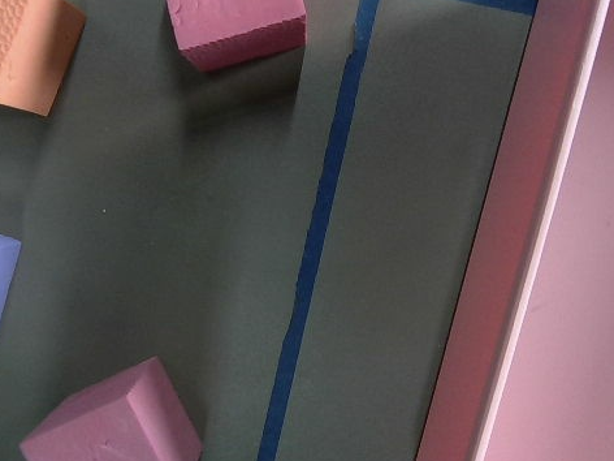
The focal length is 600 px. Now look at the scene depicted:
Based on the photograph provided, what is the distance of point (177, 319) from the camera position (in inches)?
13.30

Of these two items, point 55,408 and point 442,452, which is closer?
point 442,452

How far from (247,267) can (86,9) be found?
0.167 m

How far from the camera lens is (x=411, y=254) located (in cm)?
33.5

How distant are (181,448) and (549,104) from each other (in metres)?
0.243

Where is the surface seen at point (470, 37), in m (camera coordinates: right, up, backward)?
(0.087, 0.104, -0.324)

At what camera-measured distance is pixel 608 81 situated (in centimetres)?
32.5

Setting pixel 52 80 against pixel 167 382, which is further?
pixel 167 382

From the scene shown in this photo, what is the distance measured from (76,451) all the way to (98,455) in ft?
0.035

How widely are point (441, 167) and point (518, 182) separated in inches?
2.42

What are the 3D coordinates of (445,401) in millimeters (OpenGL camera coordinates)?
(69, -86, -306)

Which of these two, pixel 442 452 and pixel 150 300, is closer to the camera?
pixel 442 452

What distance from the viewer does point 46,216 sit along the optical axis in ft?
1.090

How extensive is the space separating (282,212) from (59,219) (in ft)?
0.412

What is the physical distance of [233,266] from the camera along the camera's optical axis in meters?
0.335

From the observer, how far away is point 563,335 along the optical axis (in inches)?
13.27

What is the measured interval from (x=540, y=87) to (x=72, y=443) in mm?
274

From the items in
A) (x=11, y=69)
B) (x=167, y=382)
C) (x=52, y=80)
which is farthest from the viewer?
(x=167, y=382)

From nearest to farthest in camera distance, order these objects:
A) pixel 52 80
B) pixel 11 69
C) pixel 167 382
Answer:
pixel 11 69 < pixel 52 80 < pixel 167 382

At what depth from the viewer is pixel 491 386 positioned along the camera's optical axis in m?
0.239

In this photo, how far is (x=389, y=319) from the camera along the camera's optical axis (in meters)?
0.338

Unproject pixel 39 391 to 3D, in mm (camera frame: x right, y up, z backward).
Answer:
(-153, -92, -342)

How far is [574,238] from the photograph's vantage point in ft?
1.090
